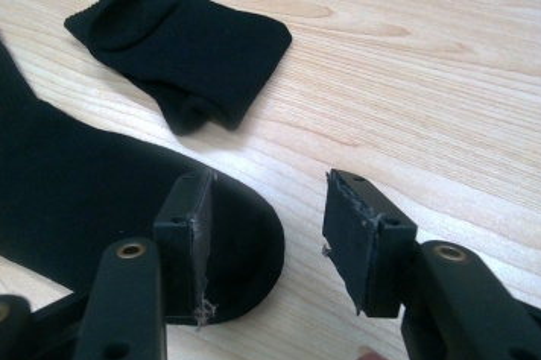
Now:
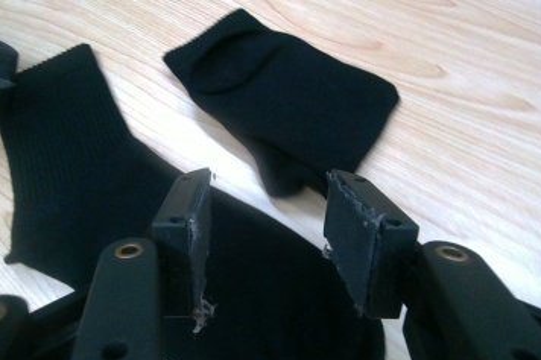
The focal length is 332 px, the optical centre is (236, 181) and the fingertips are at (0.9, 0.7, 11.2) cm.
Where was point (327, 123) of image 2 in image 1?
[223, 63]
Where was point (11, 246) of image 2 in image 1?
out of view
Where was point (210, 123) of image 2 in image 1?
[116, 80]
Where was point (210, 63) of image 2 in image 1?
[110, 23]
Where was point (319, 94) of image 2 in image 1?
[216, 40]
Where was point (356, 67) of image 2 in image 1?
[249, 13]
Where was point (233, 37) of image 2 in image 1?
out of view
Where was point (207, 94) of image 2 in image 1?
[109, 52]
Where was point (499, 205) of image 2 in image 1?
[384, 115]
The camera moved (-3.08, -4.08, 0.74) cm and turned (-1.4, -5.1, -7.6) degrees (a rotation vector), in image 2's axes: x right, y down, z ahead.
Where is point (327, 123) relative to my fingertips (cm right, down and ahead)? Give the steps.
In image 1: (223, 63)
Lens distortion: small
Corrected for the turn = (223, 63) rotated by (1.4, 5.1, 7.6) degrees = (269, 55)
Parallax in y = 55 - 123 = -68 px
Pixels from centre = 55 - 181 = -126 px
Depth = (focal length · move down - pixels from centre · move ahead) / parallax = (332 · (-4.08) - (-126) · 0.74) / (-68) = (-1354.56 - (-93.24)) / (-68) = -1261.32 / (-68) = 18.5 cm
Right of the camera = (x - centre x) · depth / focal length = (327 - 236) · 18.5 / 332 = 5.1 cm
Down from the camera = (y - centre y) · depth / focal length = (123 - 181) · 18.5 / 332 = -3.2 cm
Offset = (right, down, depth) - fingertips = (5.1, -3.2, 18.5) - (0.9, 0.7, 11.2) = (4.2, -3.9, 7.3) cm
Would the fingertips close on that exact spot? no
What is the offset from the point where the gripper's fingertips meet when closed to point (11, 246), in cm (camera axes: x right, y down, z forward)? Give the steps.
In image 1: out of view, so can't triangulate
Depth by eye ≈ 17.5 cm
Right of the camera ≈ -12.0 cm
Down from the camera ≈ 3.5 cm
Offset = (right, down, depth) - fingertips = (-12.0, 3.5, 17.5) - (0.9, 0.7, 11.2) = (-12.9, 2.8, 6.3) cm
Would the fingertips close on that exact spot? no
